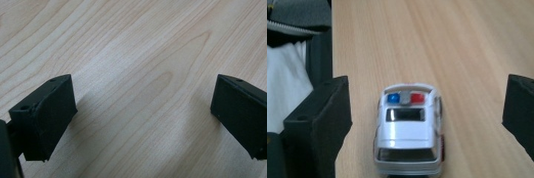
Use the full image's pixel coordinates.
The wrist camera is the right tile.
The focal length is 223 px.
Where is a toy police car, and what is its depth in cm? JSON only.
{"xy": [409, 138], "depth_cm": 11.0}
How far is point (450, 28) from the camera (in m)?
0.216
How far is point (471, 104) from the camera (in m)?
0.163
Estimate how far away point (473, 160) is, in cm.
13.9
